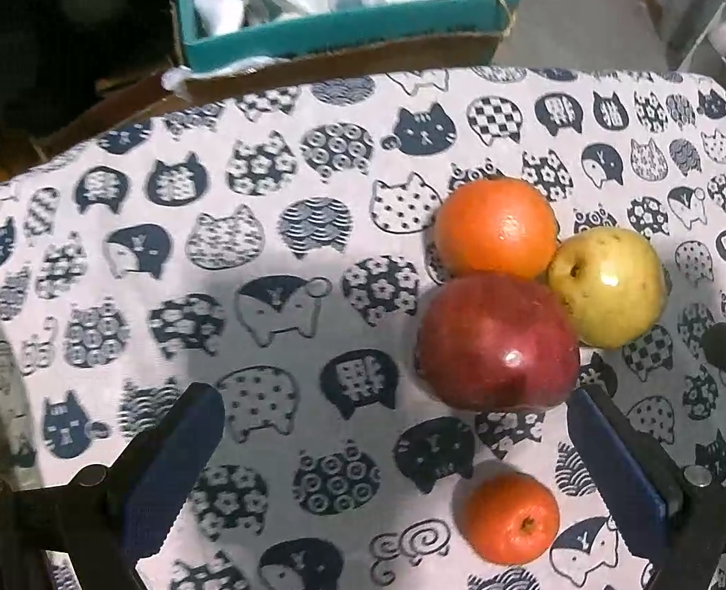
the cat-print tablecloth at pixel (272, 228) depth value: 222 millimeters
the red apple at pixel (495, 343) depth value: 151 millimeters
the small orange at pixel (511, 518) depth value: 150 millimeters
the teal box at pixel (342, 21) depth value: 317 millimeters
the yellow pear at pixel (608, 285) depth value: 168 millimeters
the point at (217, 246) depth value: 214 millimeters
